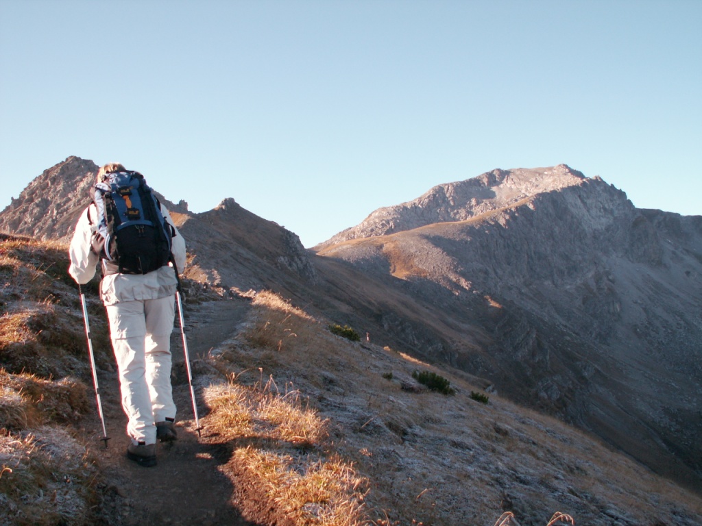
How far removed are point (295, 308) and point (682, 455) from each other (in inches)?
2596

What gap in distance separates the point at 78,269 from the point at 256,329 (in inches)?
200

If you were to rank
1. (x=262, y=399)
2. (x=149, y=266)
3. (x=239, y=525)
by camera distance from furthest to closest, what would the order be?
(x=262, y=399), (x=149, y=266), (x=239, y=525)

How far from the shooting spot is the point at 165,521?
462 cm

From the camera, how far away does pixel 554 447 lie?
42.3ft

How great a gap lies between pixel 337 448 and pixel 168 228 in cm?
310

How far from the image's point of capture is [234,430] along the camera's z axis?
5910mm

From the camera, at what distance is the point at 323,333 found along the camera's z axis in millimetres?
14141

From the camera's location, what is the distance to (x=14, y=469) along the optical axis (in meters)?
4.28

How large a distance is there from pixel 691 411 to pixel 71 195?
8280cm

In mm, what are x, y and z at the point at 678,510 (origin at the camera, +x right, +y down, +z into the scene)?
(7120, 5391, 11586)

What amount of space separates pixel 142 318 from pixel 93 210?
1.29m

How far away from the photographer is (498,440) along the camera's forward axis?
417 inches

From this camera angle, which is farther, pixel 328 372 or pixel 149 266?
pixel 328 372

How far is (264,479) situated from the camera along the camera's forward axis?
506 centimetres

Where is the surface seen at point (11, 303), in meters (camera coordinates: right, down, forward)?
(-5.33, 0.64, 8.37)

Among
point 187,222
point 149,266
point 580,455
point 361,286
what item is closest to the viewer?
point 149,266

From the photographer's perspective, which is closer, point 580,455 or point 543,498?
point 543,498

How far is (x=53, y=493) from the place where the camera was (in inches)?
171

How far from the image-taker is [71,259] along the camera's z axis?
5.86 metres

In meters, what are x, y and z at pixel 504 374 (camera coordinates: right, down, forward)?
(19.77, 14.31, 68.44)

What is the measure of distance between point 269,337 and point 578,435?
47.6 feet

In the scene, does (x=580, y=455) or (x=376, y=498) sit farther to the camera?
(x=580, y=455)
